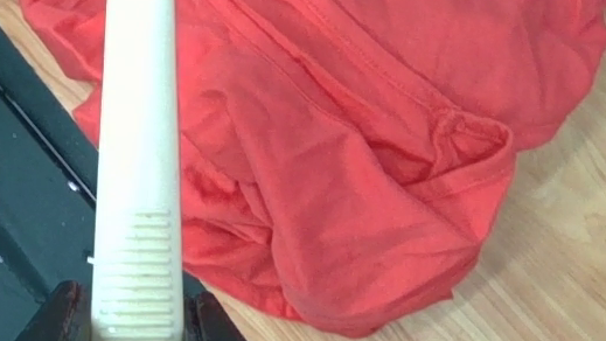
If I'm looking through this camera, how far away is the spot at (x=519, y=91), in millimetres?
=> Approximately 346 mm.
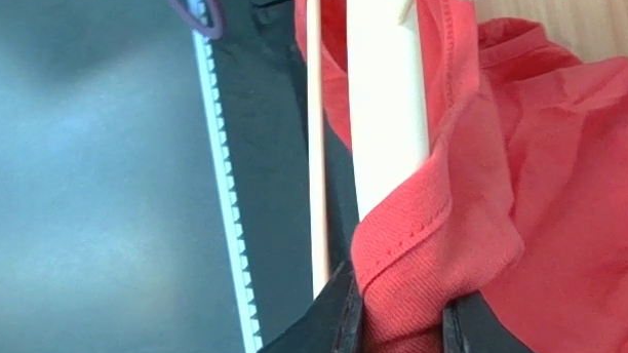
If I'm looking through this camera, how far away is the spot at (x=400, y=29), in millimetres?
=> Approximately 125 mm.
